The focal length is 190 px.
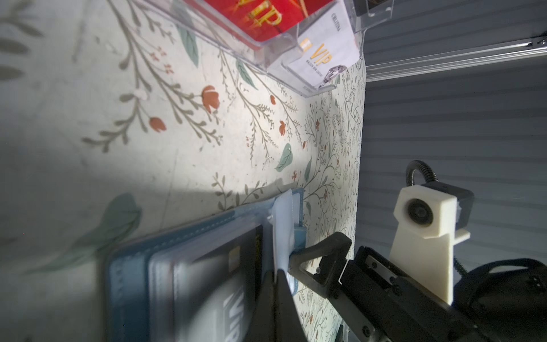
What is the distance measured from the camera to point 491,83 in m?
0.55

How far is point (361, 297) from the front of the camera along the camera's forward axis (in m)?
0.19

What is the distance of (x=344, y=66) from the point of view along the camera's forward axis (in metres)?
0.18

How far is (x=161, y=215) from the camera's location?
0.08 meters

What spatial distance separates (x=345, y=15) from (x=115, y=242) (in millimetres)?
159

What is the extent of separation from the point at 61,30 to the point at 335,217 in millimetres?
385

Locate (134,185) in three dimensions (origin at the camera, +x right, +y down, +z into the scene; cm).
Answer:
(-5.0, 0.5, 6.9)

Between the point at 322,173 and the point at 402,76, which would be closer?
the point at 322,173

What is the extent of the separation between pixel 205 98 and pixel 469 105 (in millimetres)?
795

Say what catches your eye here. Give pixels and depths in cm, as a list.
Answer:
- black credit card (218,275): 9.1 cm

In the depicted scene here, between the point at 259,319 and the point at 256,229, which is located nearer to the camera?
the point at 259,319

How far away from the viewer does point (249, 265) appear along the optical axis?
0.368 ft

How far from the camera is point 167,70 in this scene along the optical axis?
7.7cm

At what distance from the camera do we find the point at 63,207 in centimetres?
5.4

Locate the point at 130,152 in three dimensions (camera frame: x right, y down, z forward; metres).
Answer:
(-0.051, -0.006, 0.068)

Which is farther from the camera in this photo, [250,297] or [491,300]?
[491,300]

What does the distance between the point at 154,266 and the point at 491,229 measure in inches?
31.61

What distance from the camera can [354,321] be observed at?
18.1cm
